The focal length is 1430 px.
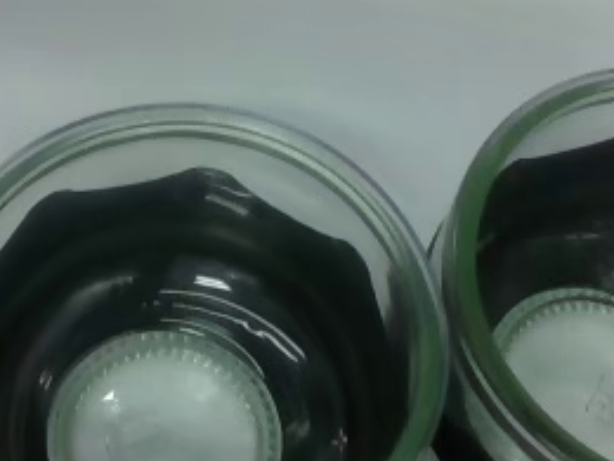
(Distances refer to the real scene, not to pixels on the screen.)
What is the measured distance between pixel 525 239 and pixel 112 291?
0.074 m

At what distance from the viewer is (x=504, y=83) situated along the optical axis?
292 millimetres

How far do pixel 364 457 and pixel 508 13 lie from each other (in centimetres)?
11.8

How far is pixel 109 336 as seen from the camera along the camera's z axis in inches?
9.82

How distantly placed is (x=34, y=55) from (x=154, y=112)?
0.071m

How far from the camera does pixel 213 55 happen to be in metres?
0.285

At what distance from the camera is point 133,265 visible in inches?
9.52

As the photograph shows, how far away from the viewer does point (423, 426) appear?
0.202 metres

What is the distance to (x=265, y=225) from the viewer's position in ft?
0.767

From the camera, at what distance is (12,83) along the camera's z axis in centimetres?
27.5

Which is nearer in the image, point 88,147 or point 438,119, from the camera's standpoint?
point 88,147

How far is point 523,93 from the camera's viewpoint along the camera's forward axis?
292 mm

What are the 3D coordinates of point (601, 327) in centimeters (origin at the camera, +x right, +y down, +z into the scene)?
(5.4, 1.8, 26.7)

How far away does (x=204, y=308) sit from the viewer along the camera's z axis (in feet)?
0.818

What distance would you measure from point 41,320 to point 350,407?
0.053 metres

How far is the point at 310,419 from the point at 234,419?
0.015 metres

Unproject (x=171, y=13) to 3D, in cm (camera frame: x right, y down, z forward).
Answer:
(-2.7, -4.3, 28.8)

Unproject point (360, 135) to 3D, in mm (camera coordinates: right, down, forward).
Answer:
(10, -18, 281)
